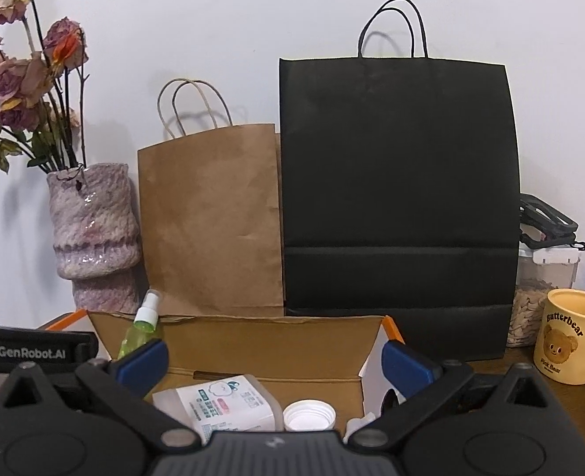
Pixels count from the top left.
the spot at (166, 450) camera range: 2in
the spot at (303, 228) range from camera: 13in
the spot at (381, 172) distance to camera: 12in
